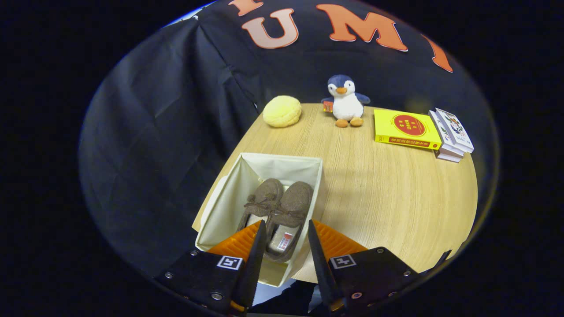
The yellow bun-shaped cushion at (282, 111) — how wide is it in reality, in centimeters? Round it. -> That'd be about 16 centimeters.
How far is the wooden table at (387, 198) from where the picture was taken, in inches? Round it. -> Close to 13 inches.
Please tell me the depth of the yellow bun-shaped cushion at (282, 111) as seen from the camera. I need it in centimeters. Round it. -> It's about 53 centimeters away.
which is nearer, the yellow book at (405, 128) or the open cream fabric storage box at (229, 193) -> The open cream fabric storage box is in front.
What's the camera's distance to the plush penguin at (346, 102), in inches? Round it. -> Somewhere near 18 inches.
